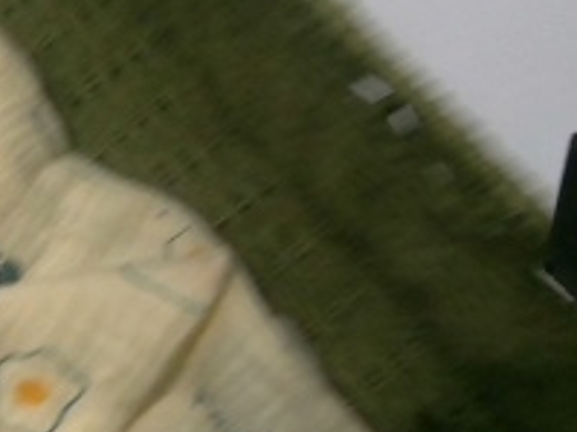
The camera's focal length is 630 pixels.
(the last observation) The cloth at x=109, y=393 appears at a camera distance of 19.2 centimeters.
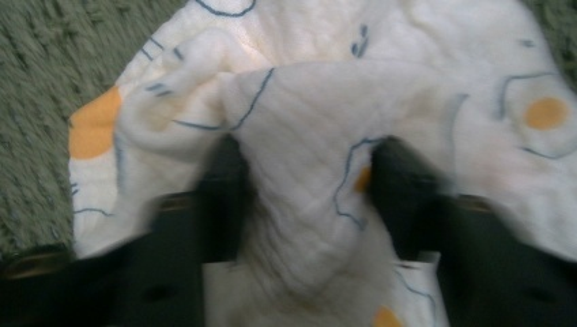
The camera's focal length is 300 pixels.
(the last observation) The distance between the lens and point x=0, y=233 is 11.4 centimeters.
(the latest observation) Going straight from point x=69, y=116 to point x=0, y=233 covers 5.4 centimeters.
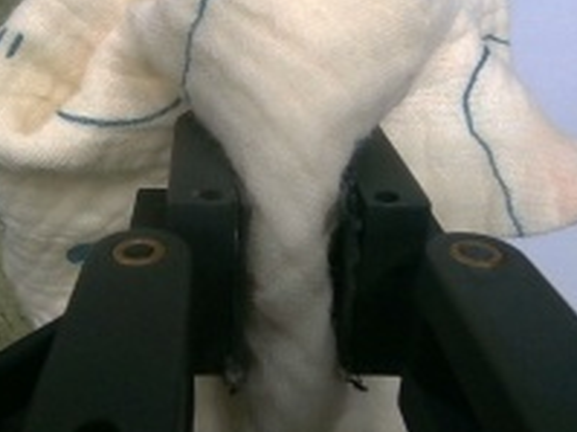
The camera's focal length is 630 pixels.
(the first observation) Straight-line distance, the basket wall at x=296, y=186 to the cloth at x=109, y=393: 9.3 centimeters.
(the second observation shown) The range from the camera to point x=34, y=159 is 11.0 centimeters.
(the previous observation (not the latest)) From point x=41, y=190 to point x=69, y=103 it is 3.5 centimeters.
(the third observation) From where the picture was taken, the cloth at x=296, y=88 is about 9.0 centimeters away.
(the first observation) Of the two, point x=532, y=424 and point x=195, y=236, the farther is point x=195, y=236.
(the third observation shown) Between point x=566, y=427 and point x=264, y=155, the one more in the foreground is point x=566, y=427.
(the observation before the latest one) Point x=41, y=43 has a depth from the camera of 10.2 centimeters.
